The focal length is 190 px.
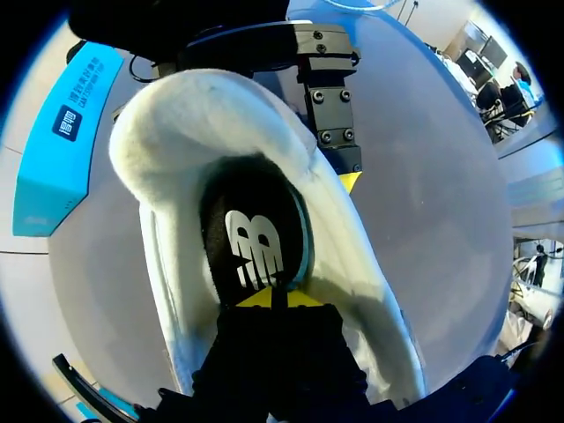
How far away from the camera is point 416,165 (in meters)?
0.139

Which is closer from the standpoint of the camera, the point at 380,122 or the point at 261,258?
the point at 261,258

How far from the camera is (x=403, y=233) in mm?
135

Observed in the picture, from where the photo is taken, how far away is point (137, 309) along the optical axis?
140 millimetres

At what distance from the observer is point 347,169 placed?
83mm

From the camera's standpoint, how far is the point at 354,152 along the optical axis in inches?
3.17

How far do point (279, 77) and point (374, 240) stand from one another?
0.181 metres

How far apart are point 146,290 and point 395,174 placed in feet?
0.859

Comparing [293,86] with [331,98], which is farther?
[293,86]

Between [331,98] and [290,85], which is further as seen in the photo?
[290,85]

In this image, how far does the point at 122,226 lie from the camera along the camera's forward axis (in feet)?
0.491

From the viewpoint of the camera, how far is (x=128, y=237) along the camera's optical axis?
0.485ft

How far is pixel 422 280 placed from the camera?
12.9cm

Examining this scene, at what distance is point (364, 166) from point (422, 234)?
84 mm

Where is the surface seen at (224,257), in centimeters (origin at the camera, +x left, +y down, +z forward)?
(3.1, 2.3, 9.8)

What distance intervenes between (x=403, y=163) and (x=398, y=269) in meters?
0.095

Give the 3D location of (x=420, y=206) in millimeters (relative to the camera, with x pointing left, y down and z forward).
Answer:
(-128, -8, 136)

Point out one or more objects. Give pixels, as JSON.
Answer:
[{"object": "black insole", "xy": [251, 211]}]
